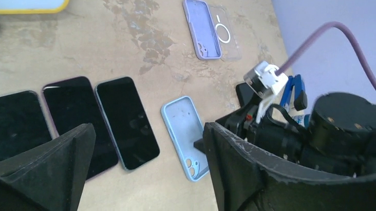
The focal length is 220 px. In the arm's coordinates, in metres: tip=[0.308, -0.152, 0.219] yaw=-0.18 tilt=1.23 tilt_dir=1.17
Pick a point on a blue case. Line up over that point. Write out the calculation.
Blue case: at (187, 136)
Where the gripper would land: (79, 148)
Offset right in the picture ≈ 0.196 m
Offset up in the picture ≈ 0.030 m
Picture right, in the arm's axes = (cos(yaw), sin(yaw)) = (cos(-0.18), sin(-0.18)) = (0.984, -0.179)
Picture up, in the arm's axes = (-sin(yaw), cos(yaw)) = (0.179, 0.984)
Move = offset right × picture right + offset up × picture up = 0.196 × (0.984, -0.179) + 0.030 × (0.179, 0.984) = (0.198, -0.006) m
New position = tip + move = (0.308, -0.152) + (0.198, -0.006) = (0.506, -0.158) m
Length of the move = √(0.198² + (-0.006)²) = 0.198 m
Lined up to begin with (within 0.02 m)? 0.198 ≥ 0.02, so no
